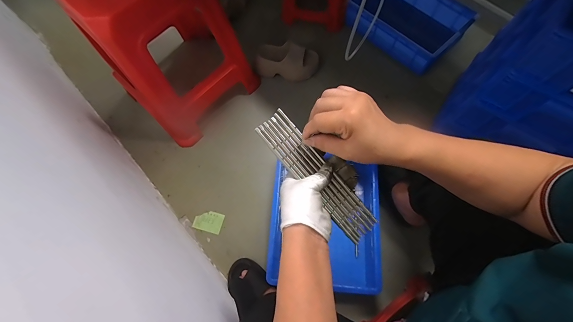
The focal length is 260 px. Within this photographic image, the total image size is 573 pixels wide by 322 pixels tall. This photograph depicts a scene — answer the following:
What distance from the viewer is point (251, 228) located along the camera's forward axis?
33.17 inches

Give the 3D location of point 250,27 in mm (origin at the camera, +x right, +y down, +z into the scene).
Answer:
(-148, -543, 1049)

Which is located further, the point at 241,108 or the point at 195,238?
the point at 241,108

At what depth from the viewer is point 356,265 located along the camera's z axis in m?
0.772

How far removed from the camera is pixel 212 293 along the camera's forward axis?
24.59 inches

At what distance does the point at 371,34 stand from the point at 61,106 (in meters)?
1.054

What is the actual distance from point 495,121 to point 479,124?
0.036 metres

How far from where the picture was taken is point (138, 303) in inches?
14.62

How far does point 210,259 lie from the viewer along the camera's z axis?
794 mm

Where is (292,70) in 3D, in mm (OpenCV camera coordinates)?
(24, -332, 947)

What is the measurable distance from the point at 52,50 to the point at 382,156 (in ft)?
4.778

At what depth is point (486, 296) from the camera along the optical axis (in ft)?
0.801

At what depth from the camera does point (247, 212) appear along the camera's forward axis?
2.823 feet

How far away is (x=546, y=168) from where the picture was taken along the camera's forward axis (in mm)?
301

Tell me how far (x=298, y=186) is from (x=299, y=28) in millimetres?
929

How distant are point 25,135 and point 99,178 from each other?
0.506ft

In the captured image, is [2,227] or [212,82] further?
[212,82]

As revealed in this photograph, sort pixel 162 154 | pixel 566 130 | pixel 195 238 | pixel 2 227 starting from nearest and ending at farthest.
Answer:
pixel 2 227 < pixel 566 130 < pixel 195 238 < pixel 162 154

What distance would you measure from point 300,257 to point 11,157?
45.4cm

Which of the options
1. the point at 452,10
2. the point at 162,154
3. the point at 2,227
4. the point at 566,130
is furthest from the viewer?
the point at 452,10

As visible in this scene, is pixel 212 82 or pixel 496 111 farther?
pixel 212 82

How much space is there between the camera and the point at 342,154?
314 millimetres

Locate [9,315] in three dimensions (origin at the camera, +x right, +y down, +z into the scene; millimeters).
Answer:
(-239, 133, 222)
